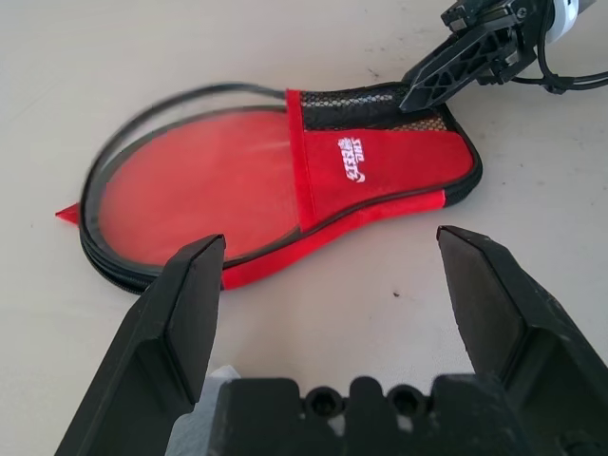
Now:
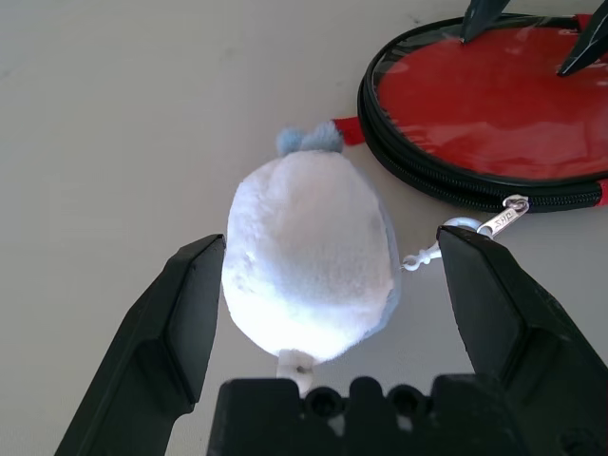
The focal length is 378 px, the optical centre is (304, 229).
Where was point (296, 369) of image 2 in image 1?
hidden
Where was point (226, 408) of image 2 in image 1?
on the gripper
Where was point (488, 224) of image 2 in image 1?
hidden
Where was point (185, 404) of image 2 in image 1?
on the gripper
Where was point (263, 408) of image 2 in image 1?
on the gripper
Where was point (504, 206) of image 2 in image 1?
hidden
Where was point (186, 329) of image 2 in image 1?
on the gripper
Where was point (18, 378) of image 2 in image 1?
out of view
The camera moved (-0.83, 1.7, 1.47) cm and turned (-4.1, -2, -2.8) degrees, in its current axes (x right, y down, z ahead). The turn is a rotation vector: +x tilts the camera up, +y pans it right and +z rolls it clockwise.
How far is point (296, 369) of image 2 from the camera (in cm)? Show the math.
Same point in image 1: hidden, so can't triangulate
Depth ~ 13.3 cm
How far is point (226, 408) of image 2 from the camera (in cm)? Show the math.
Same point in image 1: it moves with the camera, so can't triangulate
Depth ~ 6.1 cm
